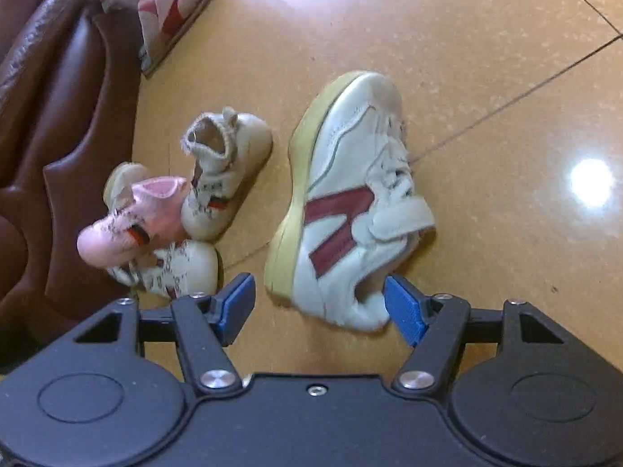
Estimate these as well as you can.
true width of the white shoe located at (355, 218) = 73 mm
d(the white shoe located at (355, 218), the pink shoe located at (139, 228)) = 227 mm
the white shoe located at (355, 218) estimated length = 129 mm
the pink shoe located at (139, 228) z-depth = 288 mm
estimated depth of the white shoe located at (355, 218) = 163 mm
